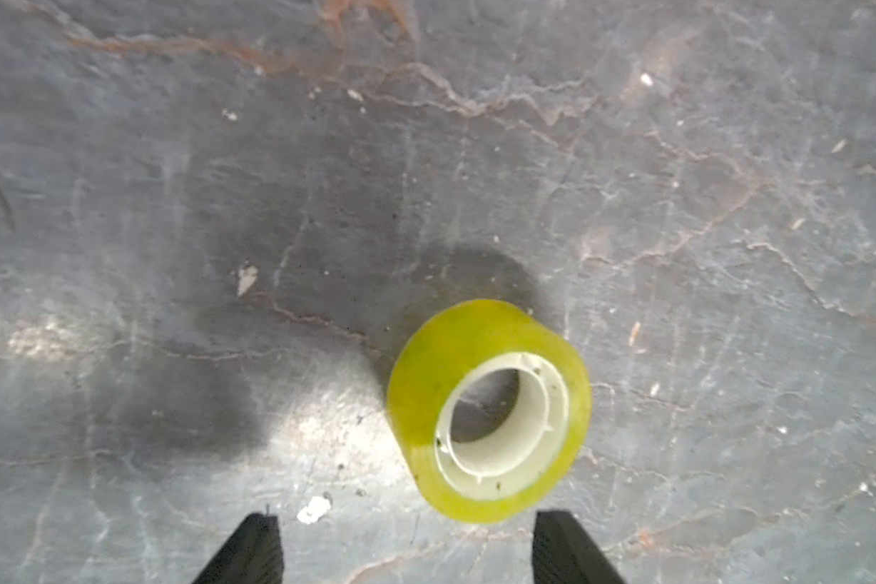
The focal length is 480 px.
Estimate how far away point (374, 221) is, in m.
0.109
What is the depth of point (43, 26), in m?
0.082
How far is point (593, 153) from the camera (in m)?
0.123
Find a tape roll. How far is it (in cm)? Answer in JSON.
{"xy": [485, 478], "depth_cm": 11.9}
